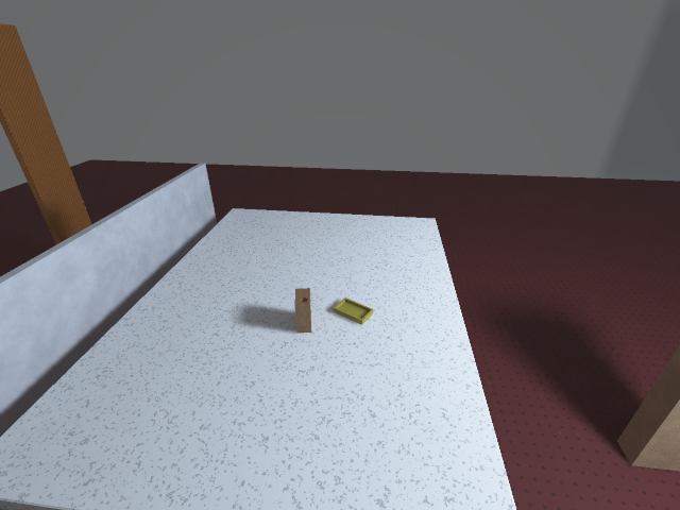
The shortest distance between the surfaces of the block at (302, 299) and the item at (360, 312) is 5.2 centimetres.
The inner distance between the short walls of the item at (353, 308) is 7.2 centimetres.
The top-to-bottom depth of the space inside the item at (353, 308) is 0.8 centimetres.
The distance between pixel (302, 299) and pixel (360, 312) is 15.2 centimetres.
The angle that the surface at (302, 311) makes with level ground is 90°.
